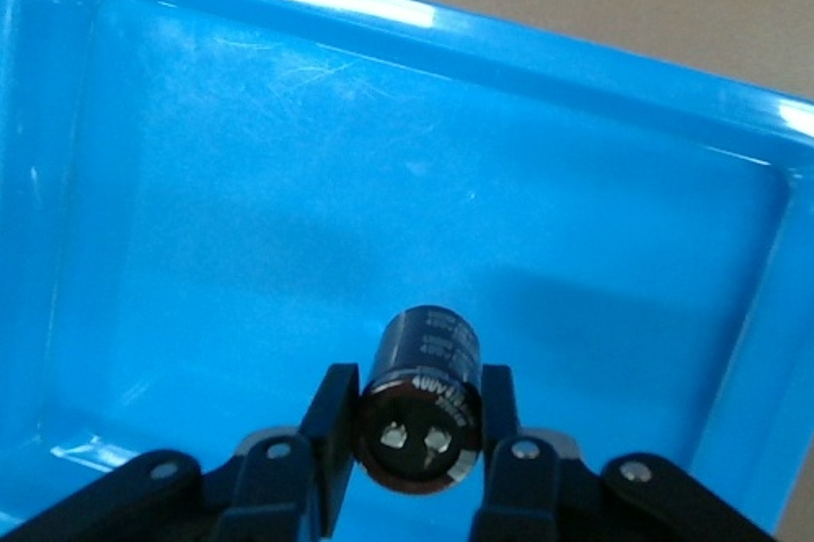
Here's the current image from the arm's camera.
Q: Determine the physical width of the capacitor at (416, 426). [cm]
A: 2.7 centimetres
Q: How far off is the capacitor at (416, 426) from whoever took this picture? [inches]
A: 5.6 inches
